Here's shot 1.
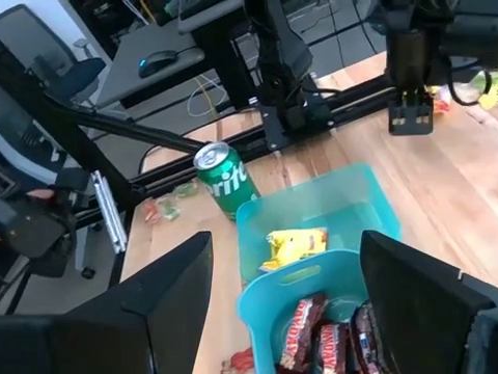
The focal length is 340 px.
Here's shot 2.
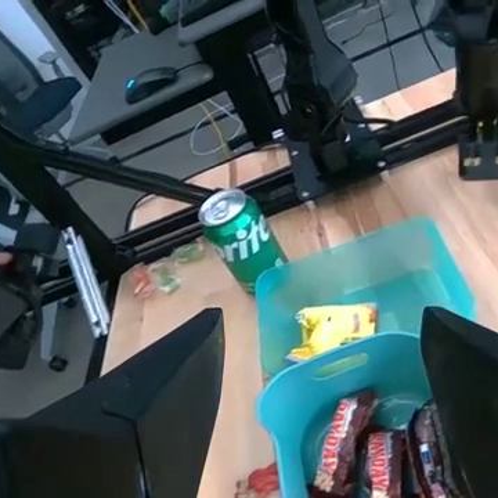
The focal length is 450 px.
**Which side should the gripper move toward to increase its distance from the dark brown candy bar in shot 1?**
left

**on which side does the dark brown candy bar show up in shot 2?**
right

